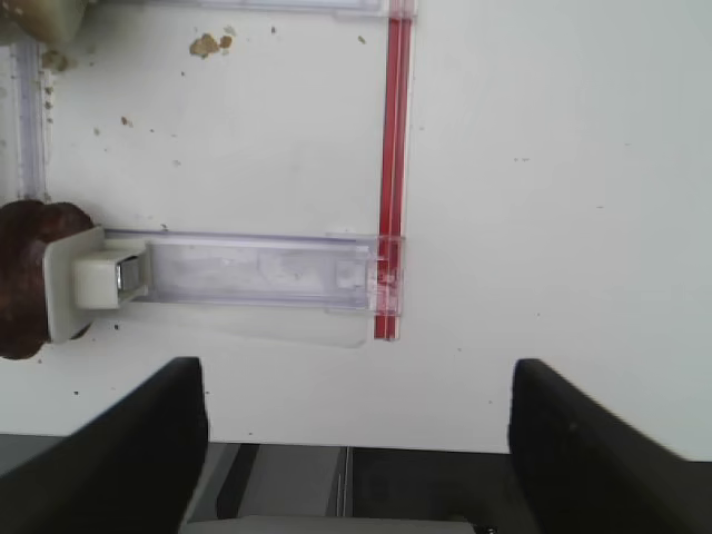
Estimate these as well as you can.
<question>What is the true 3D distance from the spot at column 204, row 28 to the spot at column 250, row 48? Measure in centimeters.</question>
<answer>roughly 2.2 centimetres</answer>
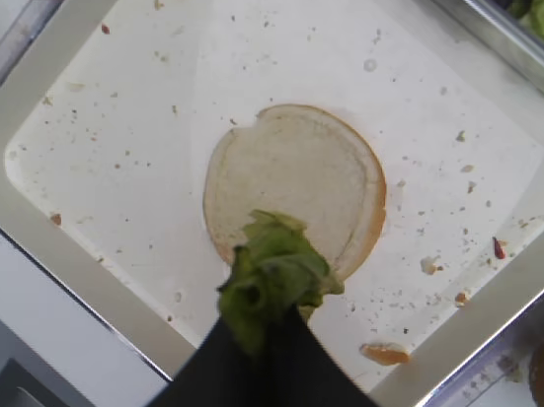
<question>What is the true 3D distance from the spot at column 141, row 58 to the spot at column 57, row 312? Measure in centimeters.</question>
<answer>roughly 14.9 centimetres</answer>
